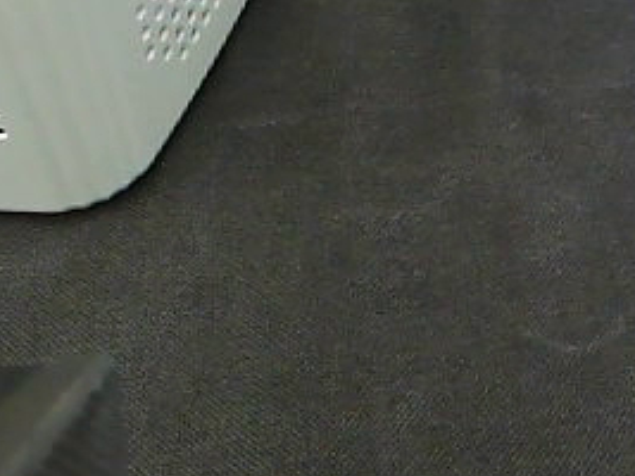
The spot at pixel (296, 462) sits 15.1 inches from the camera.
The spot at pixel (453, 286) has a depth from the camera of 16.5 inches.
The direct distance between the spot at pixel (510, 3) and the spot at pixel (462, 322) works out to 6.3 inches.
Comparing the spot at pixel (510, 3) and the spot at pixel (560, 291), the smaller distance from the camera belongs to the spot at pixel (560, 291).
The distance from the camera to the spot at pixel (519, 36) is 19.2 inches.
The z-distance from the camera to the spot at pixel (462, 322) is 16.1 inches.
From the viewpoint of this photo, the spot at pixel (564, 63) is 18.8 inches away.
